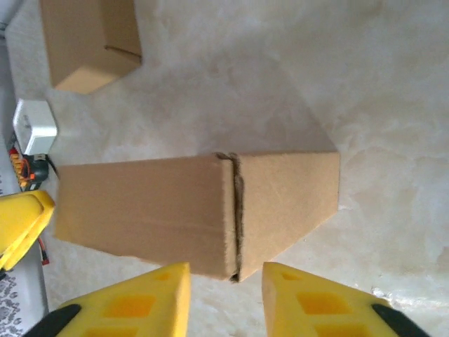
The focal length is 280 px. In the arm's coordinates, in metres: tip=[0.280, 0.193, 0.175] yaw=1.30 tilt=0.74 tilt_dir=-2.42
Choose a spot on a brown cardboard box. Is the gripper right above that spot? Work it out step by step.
Brown cardboard box: pixel (92, 41)
Going straight down, the gripper lands at: (260, 255)
Offset right in the picture ≈ -0.281 m
Offset up in the picture ≈ 0.177 m
Picture right, in the arm's axes = (cos(yaw), sin(yaw)) = (cos(1.30), sin(1.30)) = (0.267, 0.964)
Picture up, in the arm's axes = (-sin(yaw), cos(yaw)) = (-0.964, 0.267)
Move = offset right · picture right + offset up · picture up = -0.281 · (0.267, 0.964) + 0.177 · (-0.964, 0.267) = (-0.246, -0.224) m
Goal = tip + move = (0.280, 0.193) + (-0.246, -0.224) = (0.034, -0.031) m
Length of the move = √((-0.246)² + (-0.224)²) = 0.333 m
Lined up (within 0.02 m)? 0.333 ≥ 0.02, so no
